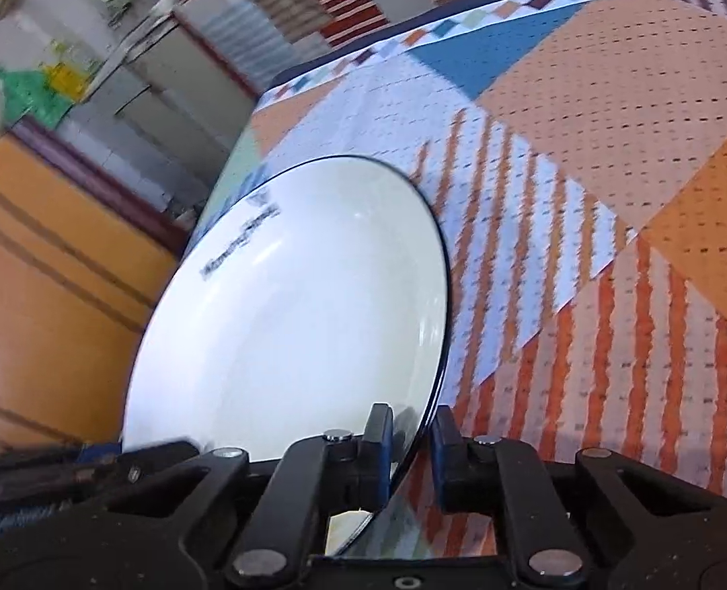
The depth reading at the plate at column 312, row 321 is 21.0 centimeters.
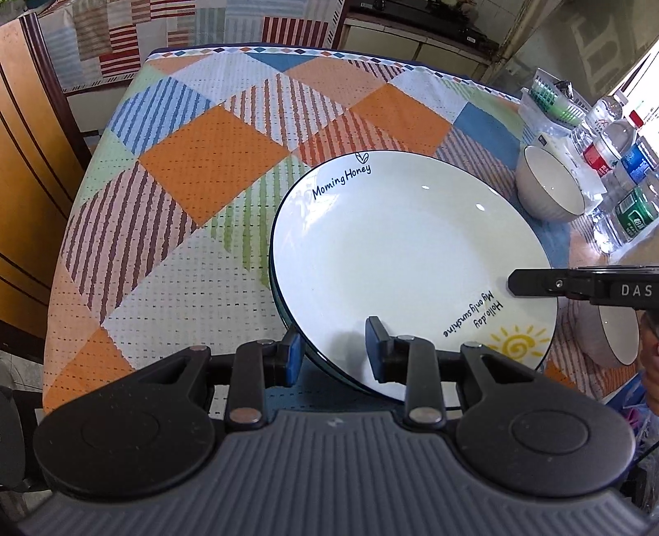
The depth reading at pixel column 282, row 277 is 16.0 centimeters.
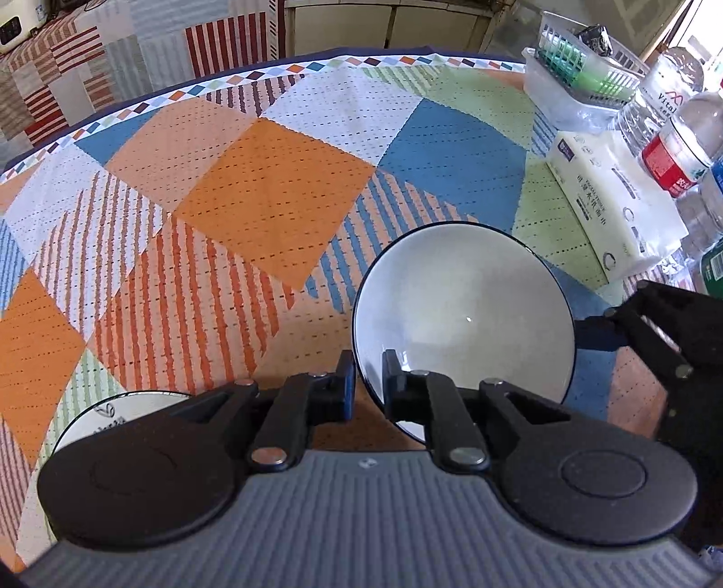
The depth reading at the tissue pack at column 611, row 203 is 21.7 centimeters.
